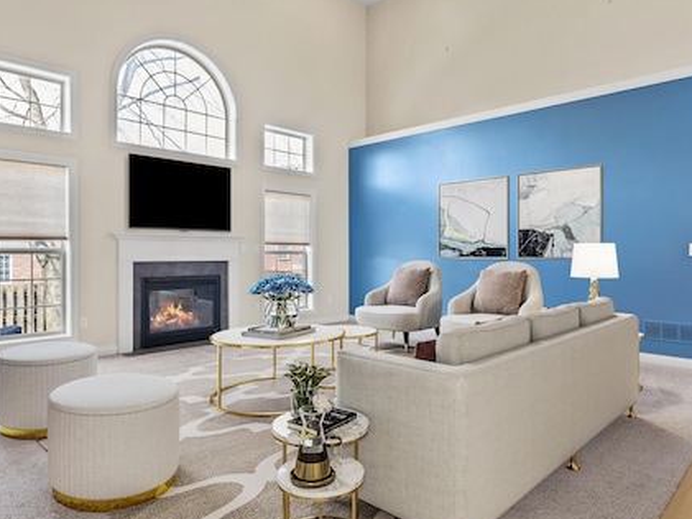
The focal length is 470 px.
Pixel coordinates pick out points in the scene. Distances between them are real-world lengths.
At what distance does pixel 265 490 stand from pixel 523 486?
1144 mm

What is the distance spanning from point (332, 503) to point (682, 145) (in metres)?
4.66

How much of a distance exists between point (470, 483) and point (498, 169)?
16.4ft

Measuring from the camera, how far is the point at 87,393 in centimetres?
216

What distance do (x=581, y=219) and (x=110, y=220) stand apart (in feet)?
17.0

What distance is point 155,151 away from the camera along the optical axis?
5.50 metres

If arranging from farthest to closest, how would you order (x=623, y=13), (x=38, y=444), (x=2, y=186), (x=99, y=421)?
(x=623, y=13) → (x=2, y=186) → (x=38, y=444) → (x=99, y=421)

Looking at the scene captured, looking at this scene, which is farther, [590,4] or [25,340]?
[590,4]

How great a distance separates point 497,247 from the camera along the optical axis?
5966 mm

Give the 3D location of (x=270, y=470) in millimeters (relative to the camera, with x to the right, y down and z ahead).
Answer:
(-376, 1064, 2376)

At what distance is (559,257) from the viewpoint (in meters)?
5.37

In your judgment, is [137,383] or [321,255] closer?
[137,383]

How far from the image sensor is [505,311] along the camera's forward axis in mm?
4802

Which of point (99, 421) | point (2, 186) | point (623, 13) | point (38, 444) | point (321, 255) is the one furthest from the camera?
point (321, 255)

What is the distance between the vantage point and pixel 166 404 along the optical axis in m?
2.15

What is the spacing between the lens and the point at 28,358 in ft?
9.23

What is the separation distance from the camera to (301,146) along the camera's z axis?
7317 mm

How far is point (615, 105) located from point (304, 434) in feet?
16.7

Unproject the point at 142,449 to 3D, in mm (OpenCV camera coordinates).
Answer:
(-875, 821, 2061)

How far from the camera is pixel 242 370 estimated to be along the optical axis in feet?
14.4

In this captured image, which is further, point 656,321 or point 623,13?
point 623,13

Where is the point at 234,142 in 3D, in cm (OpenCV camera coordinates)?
(-146, -154, 626)

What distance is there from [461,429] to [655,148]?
4471 millimetres
